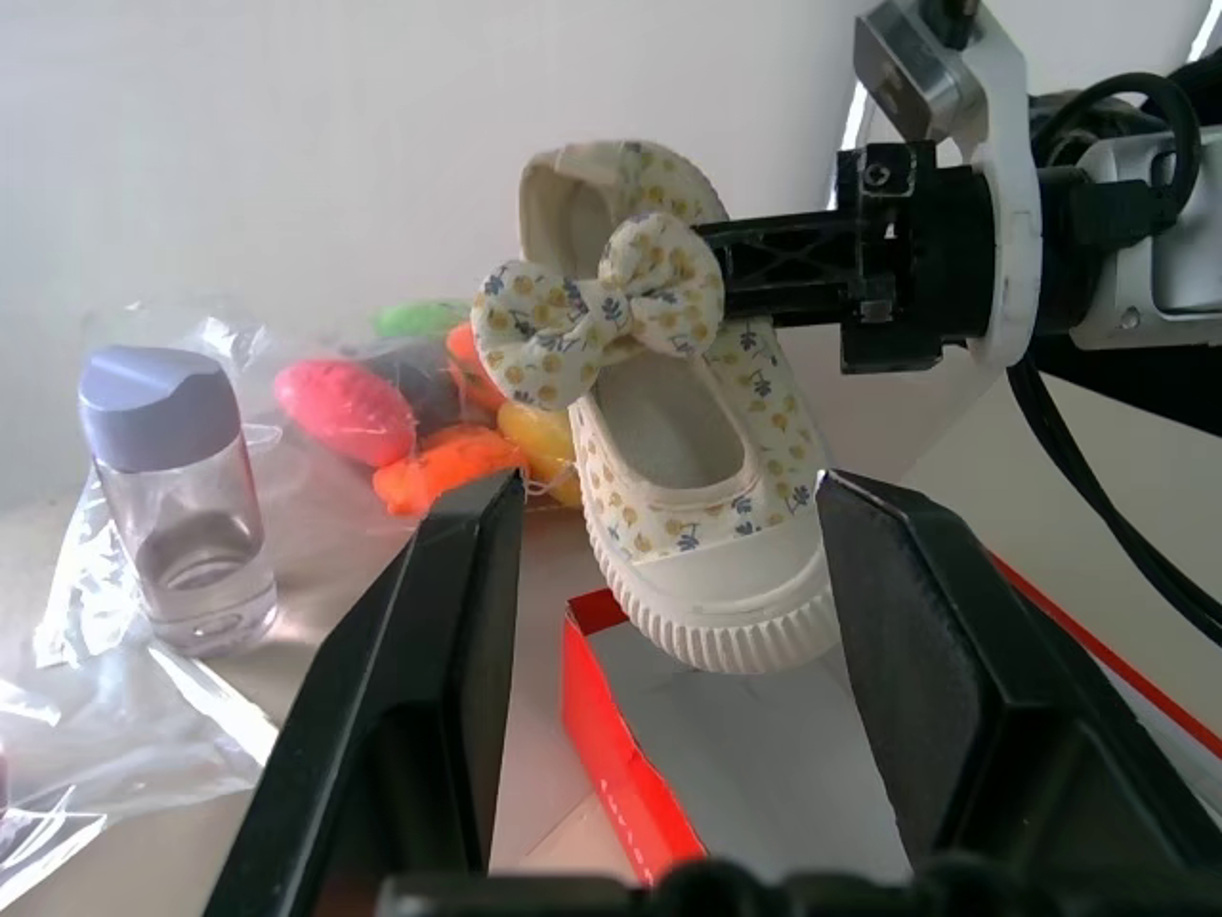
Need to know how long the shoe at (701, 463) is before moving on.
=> 15.2 cm
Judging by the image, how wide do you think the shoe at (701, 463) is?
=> 6.5 cm
